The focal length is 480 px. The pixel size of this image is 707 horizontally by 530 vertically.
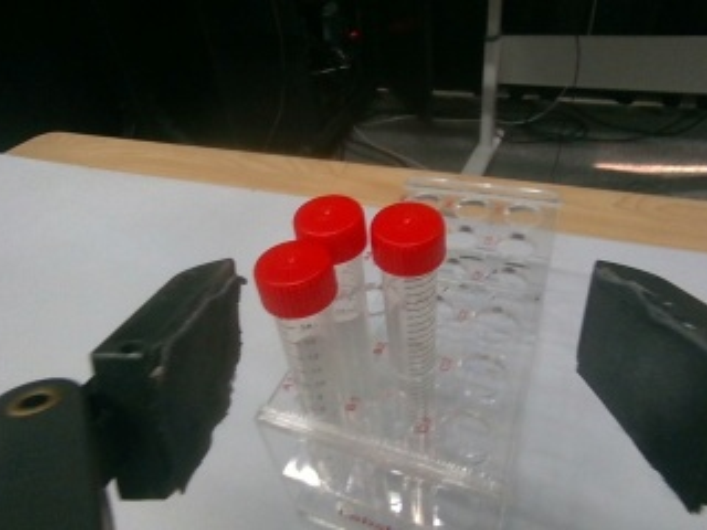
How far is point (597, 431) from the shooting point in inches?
8.30

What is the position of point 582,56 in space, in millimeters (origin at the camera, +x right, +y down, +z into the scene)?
(682, -623, 1411)

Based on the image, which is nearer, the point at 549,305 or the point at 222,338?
the point at 222,338

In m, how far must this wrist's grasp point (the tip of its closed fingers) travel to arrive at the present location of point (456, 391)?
0.057

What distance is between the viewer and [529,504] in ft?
0.625

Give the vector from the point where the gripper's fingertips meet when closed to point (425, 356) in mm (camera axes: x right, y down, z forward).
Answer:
(12, 23, 42)

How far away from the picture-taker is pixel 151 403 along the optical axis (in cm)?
6.6

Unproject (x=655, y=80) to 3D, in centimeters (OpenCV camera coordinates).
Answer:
(87.8, -53.7, 137.2)

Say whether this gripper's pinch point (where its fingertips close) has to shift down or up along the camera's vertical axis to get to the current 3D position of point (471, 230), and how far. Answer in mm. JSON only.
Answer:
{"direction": "up", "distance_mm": 22}

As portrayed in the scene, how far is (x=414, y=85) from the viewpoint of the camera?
167.1cm

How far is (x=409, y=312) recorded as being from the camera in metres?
0.140

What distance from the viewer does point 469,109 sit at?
6.572 feet

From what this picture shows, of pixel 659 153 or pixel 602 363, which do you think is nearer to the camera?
pixel 602 363

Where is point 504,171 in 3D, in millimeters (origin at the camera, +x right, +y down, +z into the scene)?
(500, -310, 1576)

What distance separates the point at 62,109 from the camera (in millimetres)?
1312

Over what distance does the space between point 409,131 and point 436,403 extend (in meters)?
1.855

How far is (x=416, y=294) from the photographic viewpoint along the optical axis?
0.136m

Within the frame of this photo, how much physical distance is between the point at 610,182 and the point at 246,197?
1382mm

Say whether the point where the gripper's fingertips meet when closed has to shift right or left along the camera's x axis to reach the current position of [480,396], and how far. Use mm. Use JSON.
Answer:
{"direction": "right", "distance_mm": 29}

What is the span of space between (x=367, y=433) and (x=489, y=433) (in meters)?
0.036

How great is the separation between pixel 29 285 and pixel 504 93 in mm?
2024

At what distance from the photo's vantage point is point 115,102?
148.5cm

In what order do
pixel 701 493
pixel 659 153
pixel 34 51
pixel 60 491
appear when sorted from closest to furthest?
pixel 60 491 → pixel 701 493 → pixel 34 51 → pixel 659 153

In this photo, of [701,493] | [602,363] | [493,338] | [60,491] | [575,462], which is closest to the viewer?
[60,491]

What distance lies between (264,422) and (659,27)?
1899mm

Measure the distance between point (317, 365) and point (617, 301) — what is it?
82mm

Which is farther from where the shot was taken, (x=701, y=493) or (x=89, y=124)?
(x=89, y=124)
